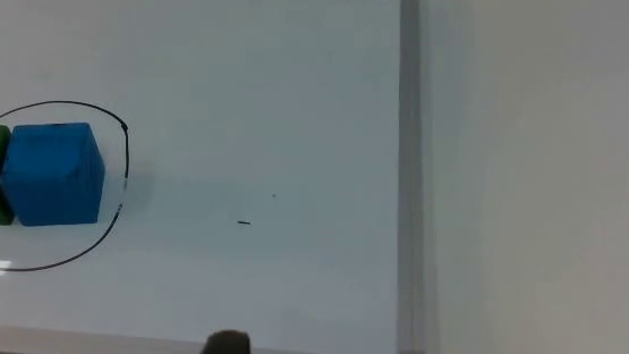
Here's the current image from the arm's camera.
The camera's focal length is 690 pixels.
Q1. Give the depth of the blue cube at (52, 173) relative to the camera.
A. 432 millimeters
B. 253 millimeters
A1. A

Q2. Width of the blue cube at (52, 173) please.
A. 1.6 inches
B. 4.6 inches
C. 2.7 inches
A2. C

